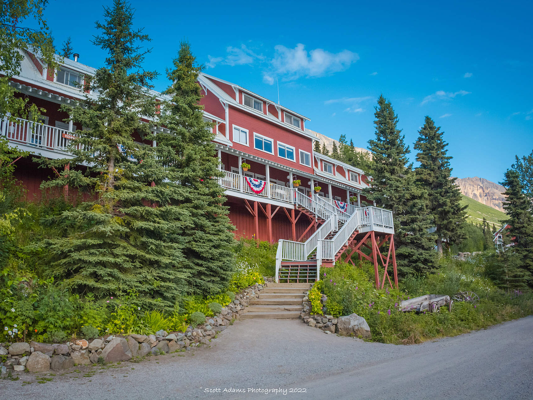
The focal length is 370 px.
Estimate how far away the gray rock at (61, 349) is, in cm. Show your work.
Endpoints: (52, 346), (68, 346)
Physical size ≈ 31.2 cm
Apparent size = 68 − 52 = 16 px
Distance from the camera = focal length × physical size ÷ apparent size = 370 × 31.2 ÷ 16 = 721.5 cm
